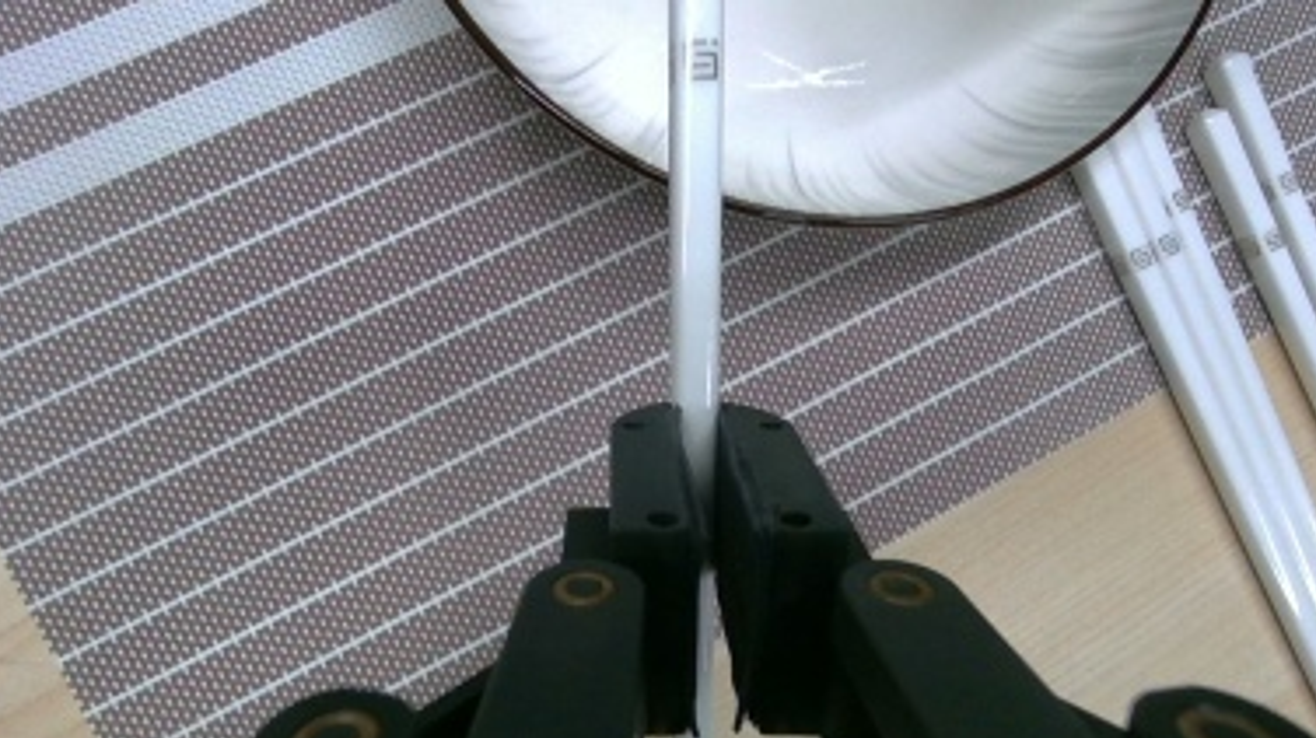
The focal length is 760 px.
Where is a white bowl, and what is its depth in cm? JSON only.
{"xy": [911, 106], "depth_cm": 17.5}
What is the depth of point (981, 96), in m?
0.175
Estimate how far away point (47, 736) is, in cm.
15.9
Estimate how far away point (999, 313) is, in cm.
18.5
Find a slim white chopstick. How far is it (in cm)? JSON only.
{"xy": [1289, 550], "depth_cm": 18.7}
